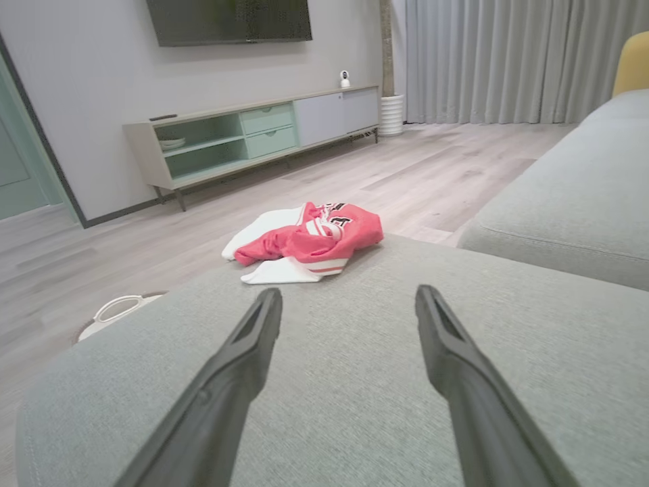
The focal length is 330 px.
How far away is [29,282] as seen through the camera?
1.49 meters

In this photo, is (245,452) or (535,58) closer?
(245,452)

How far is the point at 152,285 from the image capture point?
1.29 m

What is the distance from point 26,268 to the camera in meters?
1.65

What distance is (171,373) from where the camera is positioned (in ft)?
1.00

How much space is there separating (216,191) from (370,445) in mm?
2372

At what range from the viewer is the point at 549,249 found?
49.0cm

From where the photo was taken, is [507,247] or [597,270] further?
[507,247]

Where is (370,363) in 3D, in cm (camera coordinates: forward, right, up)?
(26.3, 3.7, -9.8)

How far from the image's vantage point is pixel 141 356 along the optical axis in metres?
0.34

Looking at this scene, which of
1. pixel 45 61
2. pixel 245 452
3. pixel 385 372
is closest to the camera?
pixel 245 452

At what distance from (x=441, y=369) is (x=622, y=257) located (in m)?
0.52

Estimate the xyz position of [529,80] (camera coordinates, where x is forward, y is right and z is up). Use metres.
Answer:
(3.133, 1.945, 1.552)

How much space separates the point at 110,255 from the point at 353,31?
2.85 m

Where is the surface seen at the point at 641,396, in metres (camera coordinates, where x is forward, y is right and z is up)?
(0.192, 0.208, -0.099)

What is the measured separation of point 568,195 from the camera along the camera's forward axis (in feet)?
1.84

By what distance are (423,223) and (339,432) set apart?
4.252ft

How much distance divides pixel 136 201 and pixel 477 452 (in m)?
2.52

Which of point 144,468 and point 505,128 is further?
point 505,128

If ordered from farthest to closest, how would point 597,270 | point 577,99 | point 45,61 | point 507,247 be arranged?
point 577,99, point 45,61, point 507,247, point 597,270

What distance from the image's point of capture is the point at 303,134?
8.535 feet

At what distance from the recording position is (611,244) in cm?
44.5

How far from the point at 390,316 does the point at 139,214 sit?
7.396 ft
